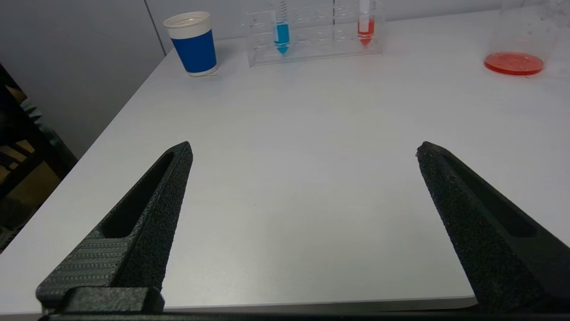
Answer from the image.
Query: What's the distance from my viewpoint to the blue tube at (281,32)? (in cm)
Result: 49.2 centimeters
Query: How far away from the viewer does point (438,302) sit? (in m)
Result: 0.195 meters
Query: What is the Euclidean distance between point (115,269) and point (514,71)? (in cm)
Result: 50.4 centimeters
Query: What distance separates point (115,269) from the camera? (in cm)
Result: 6.6 centimeters
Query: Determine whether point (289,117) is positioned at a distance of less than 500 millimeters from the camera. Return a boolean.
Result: True
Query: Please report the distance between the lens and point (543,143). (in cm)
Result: 29.3 centimeters
